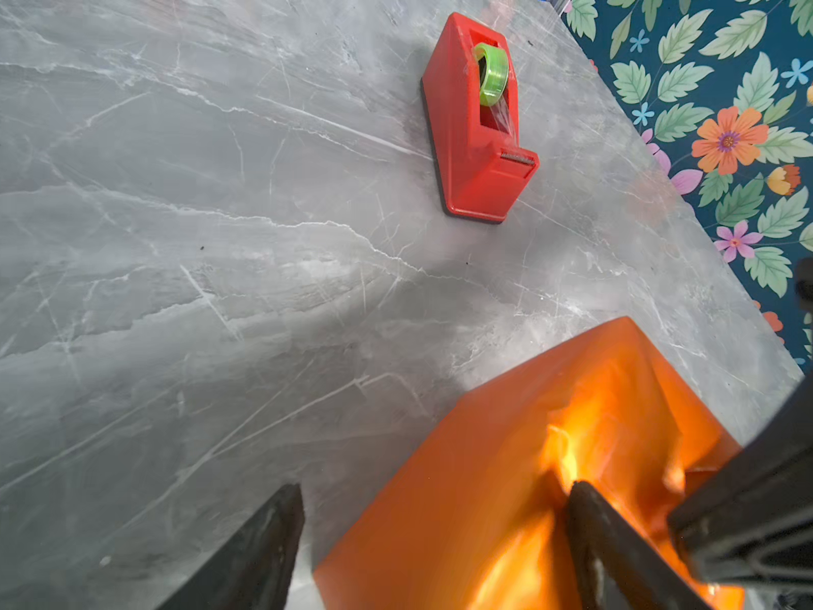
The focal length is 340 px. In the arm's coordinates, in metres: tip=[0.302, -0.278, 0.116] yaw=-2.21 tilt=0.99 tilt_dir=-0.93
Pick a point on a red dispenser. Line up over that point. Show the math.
Red dispenser: at (476, 122)
Going straight down, the gripper lands at: (349, 499)
Gap right in the picture ≈ 0.060 m
Gap up in the picture ≈ 0.248 m
Picture right, in the arm's axes = (cos(yaw), sin(yaw)) = (cos(-2.21), sin(-2.21)) = (-0.597, -0.803)
Picture up, in the arm's axes = (-sin(yaw), cos(yaw)) = (0.803, -0.597)
Move = gap right * picture right + gap up * picture up = 0.060 * (-0.597, -0.803) + 0.248 * (0.803, -0.597) = (0.163, -0.196) m
Goal = tip + move = (0.302, -0.278) + (0.163, -0.196) = (0.465, -0.474) m
Distance to move = sqrt(0.163^2 + (-0.196)^2) = 0.255 m
Lined up before the move (within 0.02 m)? 0.255 >= 0.02, so no
